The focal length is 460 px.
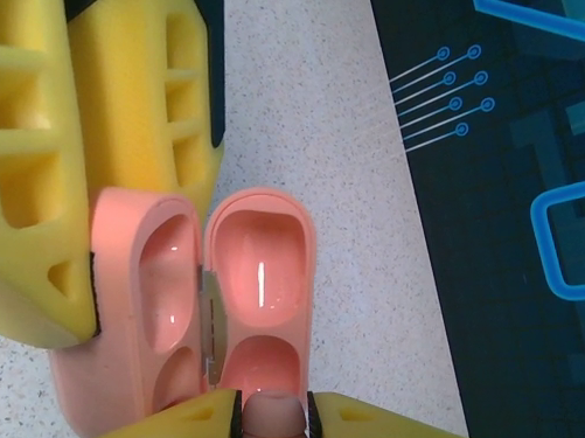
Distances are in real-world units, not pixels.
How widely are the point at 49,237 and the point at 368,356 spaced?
489mm

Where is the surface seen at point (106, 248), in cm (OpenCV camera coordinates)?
(-3.0, 0.5, 7.2)

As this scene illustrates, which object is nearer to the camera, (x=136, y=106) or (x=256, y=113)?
(x=136, y=106)

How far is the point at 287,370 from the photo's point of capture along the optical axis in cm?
9.7

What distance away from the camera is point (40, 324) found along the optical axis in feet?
0.225

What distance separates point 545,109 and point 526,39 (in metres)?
0.092

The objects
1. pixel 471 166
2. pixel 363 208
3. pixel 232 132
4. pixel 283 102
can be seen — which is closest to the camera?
pixel 232 132

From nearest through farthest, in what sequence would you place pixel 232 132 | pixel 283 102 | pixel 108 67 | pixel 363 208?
pixel 108 67, pixel 232 132, pixel 283 102, pixel 363 208

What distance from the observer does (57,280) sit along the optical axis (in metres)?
0.069

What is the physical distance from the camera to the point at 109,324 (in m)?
0.075

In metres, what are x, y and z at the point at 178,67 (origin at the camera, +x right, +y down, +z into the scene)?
(-0.024, -0.031, 0.094)

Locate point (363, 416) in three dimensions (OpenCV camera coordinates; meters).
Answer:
(0.012, 0.033, 0.076)

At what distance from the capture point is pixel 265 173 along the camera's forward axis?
47.1cm

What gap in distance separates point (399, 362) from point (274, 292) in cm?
50.6

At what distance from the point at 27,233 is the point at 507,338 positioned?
2.083 feet

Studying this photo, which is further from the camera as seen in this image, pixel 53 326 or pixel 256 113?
pixel 256 113

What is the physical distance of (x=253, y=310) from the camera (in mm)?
91

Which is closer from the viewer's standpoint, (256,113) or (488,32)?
(256,113)

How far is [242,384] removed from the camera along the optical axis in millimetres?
95

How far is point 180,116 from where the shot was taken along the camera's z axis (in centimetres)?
9.6

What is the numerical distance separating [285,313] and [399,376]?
0.502 meters

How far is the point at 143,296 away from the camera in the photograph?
0.080 meters

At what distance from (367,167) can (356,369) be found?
257 mm
